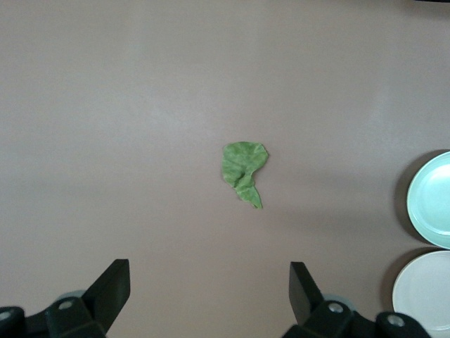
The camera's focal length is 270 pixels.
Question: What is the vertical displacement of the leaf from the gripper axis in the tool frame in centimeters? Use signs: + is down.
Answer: -5.6

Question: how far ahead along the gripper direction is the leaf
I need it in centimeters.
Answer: 40.6

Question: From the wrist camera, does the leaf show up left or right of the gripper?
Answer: right

